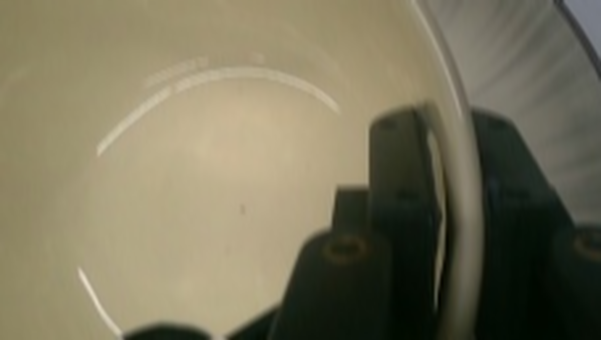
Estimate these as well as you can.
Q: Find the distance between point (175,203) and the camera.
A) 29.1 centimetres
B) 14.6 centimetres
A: B
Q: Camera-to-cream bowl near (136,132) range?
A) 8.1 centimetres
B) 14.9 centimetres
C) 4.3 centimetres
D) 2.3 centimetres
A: B
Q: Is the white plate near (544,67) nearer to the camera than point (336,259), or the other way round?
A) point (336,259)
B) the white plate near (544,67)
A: A
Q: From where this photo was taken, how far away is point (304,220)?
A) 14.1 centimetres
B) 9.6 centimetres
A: A
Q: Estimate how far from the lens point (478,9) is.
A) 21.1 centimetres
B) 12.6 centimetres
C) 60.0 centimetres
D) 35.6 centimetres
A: B
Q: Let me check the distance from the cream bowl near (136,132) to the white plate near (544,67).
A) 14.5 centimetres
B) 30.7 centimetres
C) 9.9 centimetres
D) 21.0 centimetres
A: C
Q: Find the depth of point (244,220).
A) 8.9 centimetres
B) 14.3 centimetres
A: B
